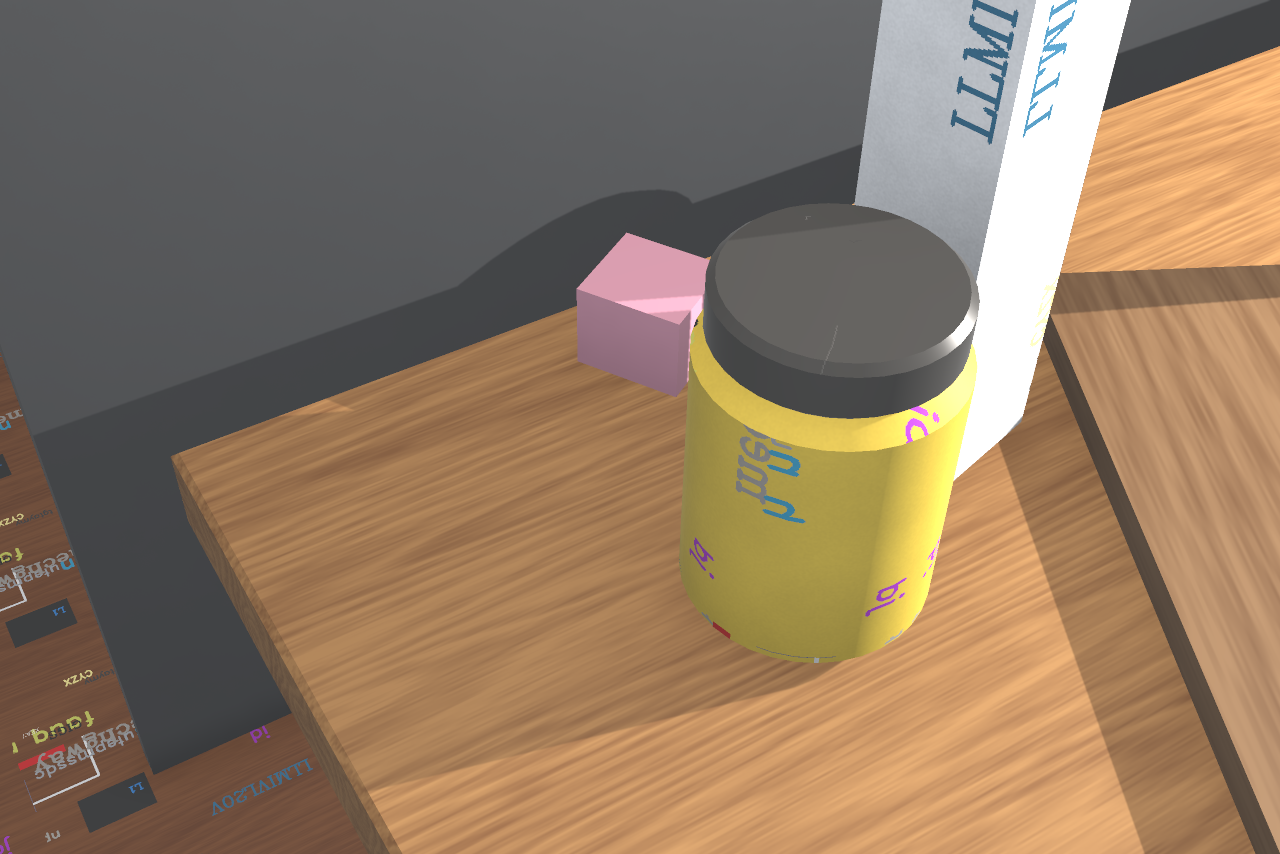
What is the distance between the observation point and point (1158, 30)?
1140 millimetres

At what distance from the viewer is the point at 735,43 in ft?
3.031

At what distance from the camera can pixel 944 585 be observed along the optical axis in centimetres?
38.8

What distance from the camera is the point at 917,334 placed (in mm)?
310

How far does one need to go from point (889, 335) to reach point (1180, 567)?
12.1 cm

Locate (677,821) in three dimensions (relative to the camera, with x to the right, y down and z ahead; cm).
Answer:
(0.8, 8.6, 33.8)

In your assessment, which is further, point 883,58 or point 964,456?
point 964,456

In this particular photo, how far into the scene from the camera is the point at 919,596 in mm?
366

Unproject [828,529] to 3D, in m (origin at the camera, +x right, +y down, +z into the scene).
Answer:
(0.040, 0.022, 0.331)

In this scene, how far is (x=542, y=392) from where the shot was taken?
43.7 cm

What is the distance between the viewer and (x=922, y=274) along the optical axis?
324 millimetres

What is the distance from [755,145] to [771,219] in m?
0.665

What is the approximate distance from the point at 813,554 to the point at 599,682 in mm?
64

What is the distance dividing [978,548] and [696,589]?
79 mm

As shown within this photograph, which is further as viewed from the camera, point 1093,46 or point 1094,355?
point 1094,355

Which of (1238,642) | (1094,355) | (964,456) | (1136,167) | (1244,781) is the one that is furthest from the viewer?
(1136,167)

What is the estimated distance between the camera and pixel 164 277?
81.0 cm
